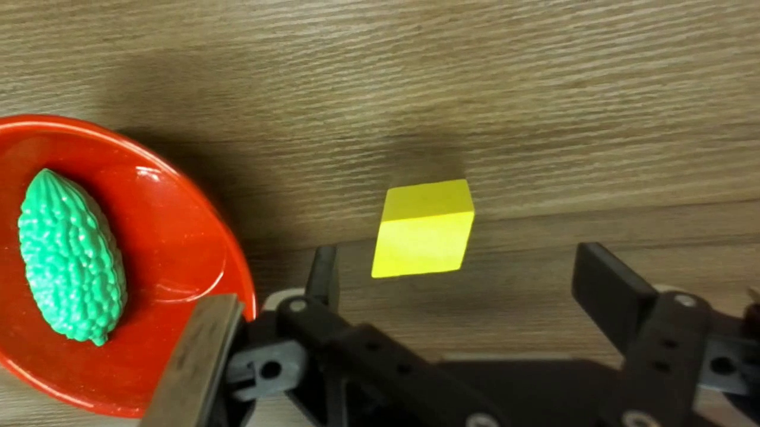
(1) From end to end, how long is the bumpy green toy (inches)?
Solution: approximately 3.8 inches
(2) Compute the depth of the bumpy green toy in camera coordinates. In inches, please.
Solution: approximately 8.3 inches
